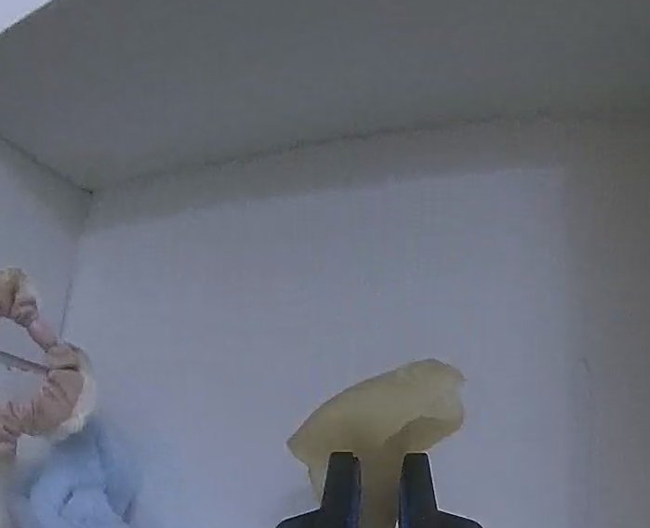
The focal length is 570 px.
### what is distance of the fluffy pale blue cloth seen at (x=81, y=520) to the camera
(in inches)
7.2 in or so.

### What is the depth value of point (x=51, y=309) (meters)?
Maybe 0.287 m.

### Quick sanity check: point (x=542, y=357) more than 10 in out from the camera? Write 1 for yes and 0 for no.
0

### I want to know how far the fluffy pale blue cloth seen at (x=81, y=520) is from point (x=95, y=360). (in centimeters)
Just about 10.4 cm.

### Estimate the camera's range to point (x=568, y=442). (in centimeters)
Estimated at 16.8 cm.

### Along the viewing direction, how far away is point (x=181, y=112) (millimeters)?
245 mm, roughly.

